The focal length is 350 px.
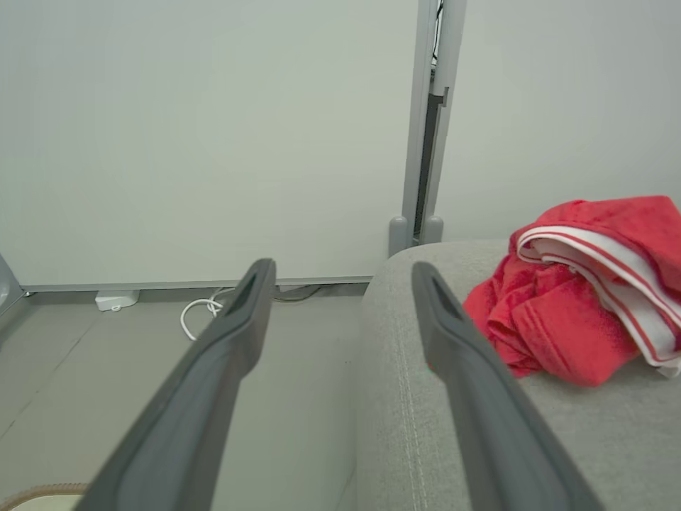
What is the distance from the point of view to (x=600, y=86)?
582 mm

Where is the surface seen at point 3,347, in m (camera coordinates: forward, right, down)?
(0.770, -0.772, 0.211)

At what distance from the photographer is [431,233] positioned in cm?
75.1

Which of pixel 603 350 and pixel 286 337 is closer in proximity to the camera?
pixel 603 350

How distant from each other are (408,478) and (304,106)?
574mm

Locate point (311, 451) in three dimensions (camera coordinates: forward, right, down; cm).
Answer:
(57.7, -4.9, 32.7)

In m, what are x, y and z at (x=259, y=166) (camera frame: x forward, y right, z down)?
(0.675, -0.157, -0.173)

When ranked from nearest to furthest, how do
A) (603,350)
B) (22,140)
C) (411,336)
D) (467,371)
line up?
(467,371) → (603,350) → (411,336) → (22,140)

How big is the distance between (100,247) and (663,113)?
1.175 metres

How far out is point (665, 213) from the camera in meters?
0.205

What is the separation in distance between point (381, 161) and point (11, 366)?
0.893m

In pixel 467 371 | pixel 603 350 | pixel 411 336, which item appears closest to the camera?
pixel 467 371

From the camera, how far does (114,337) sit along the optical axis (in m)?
0.794

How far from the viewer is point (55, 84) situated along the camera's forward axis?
0.584 meters

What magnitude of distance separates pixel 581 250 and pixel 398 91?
0.467 meters

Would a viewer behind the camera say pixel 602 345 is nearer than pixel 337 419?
Yes

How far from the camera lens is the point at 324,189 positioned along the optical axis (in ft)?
2.304

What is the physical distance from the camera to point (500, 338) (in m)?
0.266

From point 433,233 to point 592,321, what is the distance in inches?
20.59

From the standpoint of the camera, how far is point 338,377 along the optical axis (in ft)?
2.273

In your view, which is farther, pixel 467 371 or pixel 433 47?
pixel 433 47

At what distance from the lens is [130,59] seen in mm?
567

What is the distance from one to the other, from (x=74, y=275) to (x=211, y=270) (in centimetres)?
33.2
